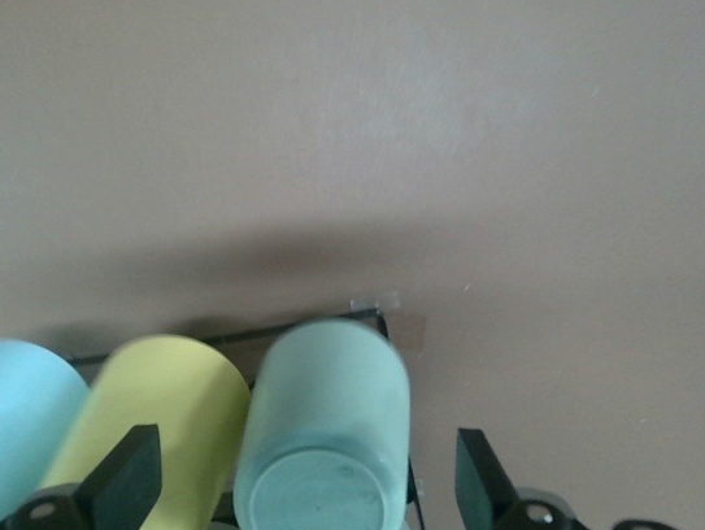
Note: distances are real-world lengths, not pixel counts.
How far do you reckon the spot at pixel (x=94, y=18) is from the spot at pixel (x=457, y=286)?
~26.9 cm
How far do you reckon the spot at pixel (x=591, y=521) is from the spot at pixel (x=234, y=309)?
~28.3 cm
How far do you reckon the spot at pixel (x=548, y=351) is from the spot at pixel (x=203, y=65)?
~27.8 cm
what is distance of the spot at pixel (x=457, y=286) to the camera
The camera is 31.7 cm from the spot at pixel (x=457, y=286).
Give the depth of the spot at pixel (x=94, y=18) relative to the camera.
Somewhere near 28.5 cm.
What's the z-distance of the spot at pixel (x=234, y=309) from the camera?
Depth: 31.7 cm.
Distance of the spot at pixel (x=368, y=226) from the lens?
Maybe 31.0 cm.
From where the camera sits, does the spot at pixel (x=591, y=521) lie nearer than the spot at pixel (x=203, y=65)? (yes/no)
No.
